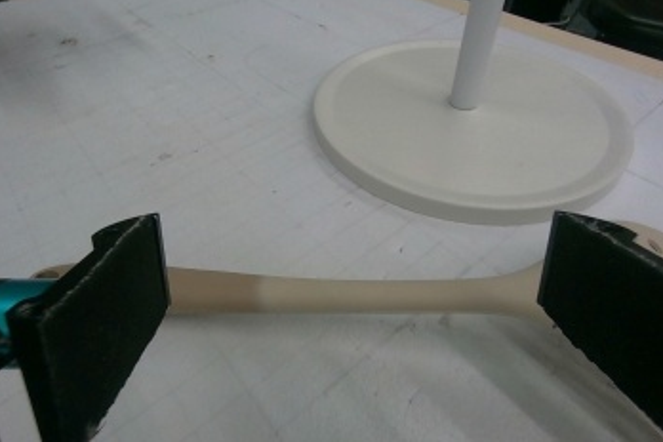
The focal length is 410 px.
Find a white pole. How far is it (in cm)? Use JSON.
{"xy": [484, 18], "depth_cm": 24.1}
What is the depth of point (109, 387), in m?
0.068
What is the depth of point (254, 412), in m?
0.153
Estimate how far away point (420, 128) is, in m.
0.257
